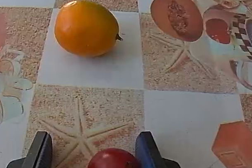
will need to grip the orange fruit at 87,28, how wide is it about 3.8 centimeters
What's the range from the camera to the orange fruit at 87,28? about 13.7 centimeters
